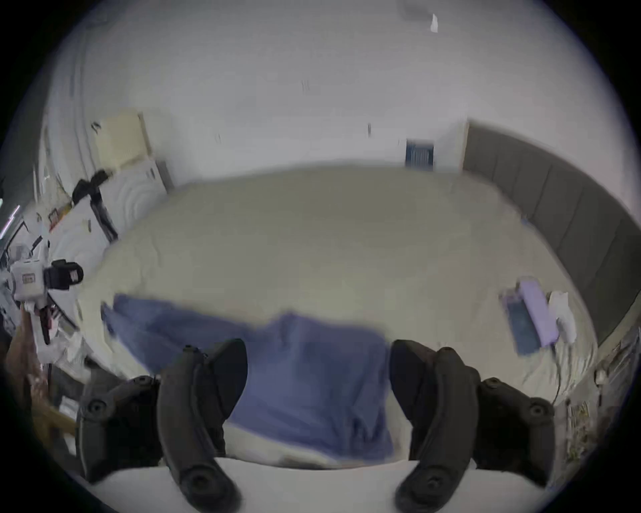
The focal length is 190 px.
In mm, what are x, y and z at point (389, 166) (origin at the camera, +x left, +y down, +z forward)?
(-357, -467, 867)

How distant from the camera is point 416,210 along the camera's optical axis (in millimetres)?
494

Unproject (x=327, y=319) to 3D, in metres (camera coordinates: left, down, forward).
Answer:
(-0.011, 0.101, 0.298)

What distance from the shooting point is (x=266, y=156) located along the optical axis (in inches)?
42.04

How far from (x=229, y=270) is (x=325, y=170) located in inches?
27.11

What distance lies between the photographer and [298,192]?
664 mm

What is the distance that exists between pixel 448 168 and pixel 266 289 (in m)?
1.115

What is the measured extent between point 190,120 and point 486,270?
5.644ft

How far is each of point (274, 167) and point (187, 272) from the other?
0.909 m

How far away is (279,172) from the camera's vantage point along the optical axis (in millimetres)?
939

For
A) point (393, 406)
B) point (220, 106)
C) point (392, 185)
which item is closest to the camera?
point (393, 406)

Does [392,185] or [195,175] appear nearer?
[392,185]

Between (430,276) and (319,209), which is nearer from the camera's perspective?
(430,276)

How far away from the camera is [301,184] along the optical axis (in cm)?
73.5

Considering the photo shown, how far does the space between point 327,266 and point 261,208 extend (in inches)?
14.04

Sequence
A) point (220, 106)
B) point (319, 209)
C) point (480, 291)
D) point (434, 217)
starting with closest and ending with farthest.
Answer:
point (480, 291)
point (434, 217)
point (319, 209)
point (220, 106)

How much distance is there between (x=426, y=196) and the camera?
21.95 inches

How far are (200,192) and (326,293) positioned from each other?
1.018 metres

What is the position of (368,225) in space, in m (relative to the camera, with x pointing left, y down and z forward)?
(-0.122, -0.080, 0.466)

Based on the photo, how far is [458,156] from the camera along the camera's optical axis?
0.860m

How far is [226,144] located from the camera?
40.30 inches

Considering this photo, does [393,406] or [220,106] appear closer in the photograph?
[393,406]

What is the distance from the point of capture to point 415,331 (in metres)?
0.262
